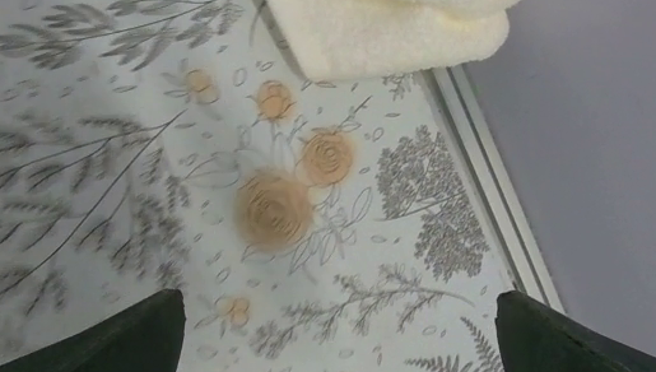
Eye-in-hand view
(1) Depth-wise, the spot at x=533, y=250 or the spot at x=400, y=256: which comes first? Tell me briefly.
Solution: Should be the spot at x=400, y=256.
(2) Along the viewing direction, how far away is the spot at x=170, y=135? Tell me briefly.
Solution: Around 0.261 m.
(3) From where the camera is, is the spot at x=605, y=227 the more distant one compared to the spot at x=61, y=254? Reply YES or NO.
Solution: YES
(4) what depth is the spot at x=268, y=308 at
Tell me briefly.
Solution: Maybe 0.266 m.
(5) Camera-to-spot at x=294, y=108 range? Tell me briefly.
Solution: I'd say 0.288 m.
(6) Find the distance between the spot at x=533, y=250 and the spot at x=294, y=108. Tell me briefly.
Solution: approx 0.201 m
